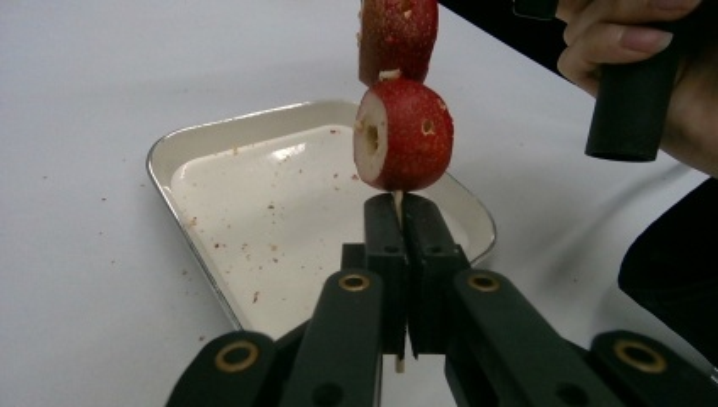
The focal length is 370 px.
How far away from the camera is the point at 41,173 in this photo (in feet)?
0.607

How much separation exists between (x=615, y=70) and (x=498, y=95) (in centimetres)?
25.1

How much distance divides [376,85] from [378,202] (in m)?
0.030

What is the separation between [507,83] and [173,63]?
1.091ft

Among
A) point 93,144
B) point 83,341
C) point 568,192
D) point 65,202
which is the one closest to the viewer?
point 83,341

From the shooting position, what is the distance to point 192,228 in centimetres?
17.9

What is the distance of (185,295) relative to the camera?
158mm

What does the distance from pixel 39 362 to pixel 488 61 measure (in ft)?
1.540

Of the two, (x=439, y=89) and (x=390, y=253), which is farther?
(x=439, y=89)

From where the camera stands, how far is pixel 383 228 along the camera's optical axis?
87mm

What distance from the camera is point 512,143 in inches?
12.40

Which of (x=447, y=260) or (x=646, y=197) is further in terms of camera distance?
(x=646, y=197)

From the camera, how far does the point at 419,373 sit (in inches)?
6.19

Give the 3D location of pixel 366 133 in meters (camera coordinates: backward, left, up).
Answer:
(-0.098, -0.002, 0.019)

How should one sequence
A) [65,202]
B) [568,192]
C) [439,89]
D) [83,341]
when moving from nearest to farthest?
[83,341], [65,202], [568,192], [439,89]

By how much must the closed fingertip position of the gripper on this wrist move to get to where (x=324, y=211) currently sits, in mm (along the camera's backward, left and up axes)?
(-93, 29, 3)

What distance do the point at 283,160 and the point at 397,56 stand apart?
0.472ft

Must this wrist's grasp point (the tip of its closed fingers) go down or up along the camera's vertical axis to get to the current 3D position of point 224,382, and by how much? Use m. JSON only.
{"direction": "down", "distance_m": 0.018}

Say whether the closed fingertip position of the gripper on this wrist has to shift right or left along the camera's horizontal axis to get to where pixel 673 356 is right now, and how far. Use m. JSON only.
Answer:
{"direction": "right", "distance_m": 0.037}

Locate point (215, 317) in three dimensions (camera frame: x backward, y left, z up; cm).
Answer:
(-15.4, 6.1, -4.8)

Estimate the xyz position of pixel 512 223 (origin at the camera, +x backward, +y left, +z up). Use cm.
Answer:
(-24.2, -10.1, -1.3)

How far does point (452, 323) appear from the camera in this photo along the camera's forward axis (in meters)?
0.071

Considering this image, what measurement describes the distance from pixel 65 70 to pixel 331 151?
189 mm

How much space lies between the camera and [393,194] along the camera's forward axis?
101mm

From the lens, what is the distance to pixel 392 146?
89 millimetres

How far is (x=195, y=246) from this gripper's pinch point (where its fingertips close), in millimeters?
89
